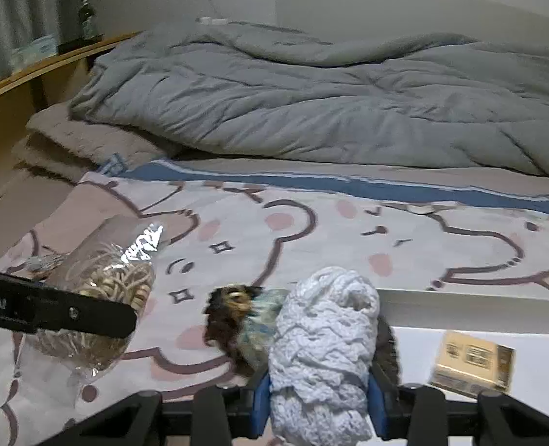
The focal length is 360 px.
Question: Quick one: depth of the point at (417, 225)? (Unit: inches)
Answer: ~19.8 in.

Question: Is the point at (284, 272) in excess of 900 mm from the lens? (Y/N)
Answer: N.

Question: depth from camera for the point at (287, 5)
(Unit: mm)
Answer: ~1112 mm.

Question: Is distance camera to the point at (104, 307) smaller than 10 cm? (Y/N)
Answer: N.

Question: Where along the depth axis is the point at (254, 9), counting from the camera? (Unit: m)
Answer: ~1.154 m.

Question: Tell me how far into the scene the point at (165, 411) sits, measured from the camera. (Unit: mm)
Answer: ~82 mm.

